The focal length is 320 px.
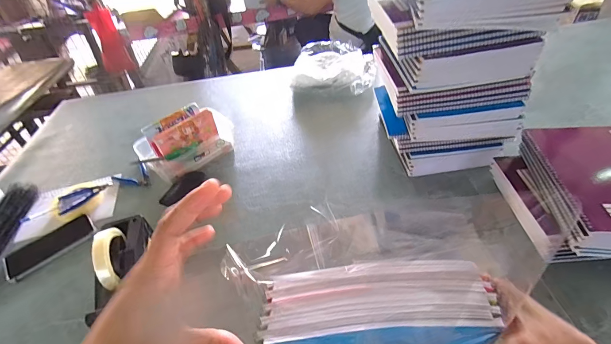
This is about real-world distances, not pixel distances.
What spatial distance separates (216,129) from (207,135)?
0.097 feet

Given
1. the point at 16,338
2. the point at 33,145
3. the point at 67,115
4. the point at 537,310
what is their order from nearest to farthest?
1. the point at 537,310
2. the point at 16,338
3. the point at 33,145
4. the point at 67,115

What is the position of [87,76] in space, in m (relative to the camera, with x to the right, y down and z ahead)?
(-1.598, -0.698, 2.339)

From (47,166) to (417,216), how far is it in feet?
3.356

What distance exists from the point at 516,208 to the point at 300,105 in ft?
2.136

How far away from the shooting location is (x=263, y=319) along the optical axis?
28.6 cm

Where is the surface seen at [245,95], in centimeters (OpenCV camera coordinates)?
(-20.6, -26.4, 110.5)

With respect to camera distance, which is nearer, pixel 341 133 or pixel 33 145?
pixel 341 133

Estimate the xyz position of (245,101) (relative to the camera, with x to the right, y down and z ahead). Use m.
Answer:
(-0.202, -0.238, 1.079)

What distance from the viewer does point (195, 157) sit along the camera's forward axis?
80.9 cm

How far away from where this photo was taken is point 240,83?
1.184 meters

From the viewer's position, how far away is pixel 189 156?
0.805 m

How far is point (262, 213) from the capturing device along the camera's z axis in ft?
2.318

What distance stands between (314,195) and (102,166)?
61.0 centimetres

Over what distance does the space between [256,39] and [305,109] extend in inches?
69.22

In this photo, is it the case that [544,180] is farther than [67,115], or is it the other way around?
[67,115]

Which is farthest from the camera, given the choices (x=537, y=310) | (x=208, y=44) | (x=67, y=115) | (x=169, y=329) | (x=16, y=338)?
(x=208, y=44)

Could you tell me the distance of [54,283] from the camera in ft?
2.082

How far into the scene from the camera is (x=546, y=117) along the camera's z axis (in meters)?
0.932

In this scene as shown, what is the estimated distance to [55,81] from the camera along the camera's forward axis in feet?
6.239

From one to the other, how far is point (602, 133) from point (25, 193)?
130.6cm

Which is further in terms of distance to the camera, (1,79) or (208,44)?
(1,79)

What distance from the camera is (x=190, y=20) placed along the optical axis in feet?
6.641
